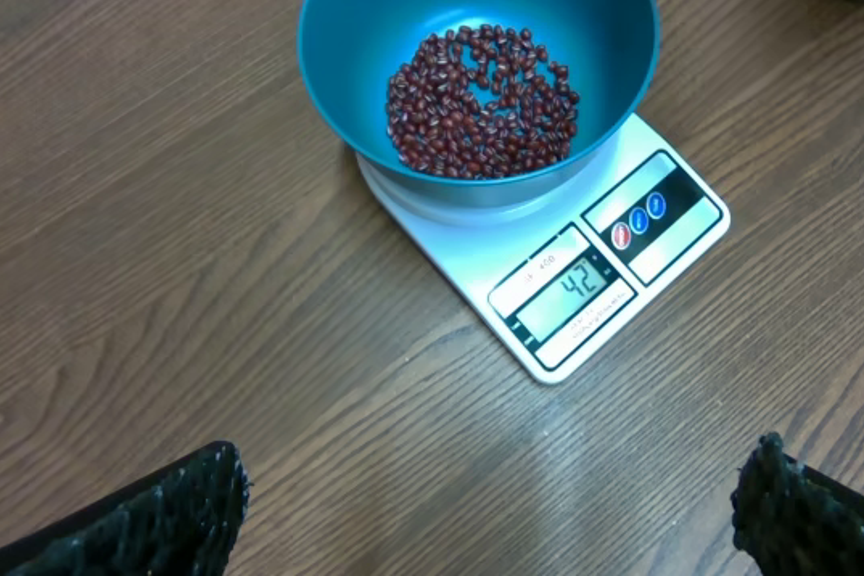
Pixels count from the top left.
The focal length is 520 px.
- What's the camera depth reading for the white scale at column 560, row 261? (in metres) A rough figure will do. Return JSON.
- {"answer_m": 0.29}
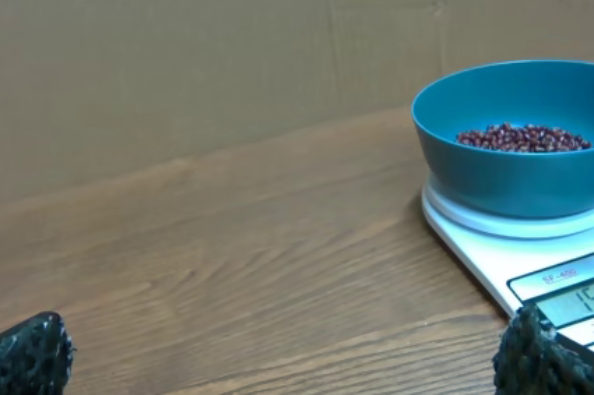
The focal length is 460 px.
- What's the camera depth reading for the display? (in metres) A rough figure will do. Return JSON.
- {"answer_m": 0.27}
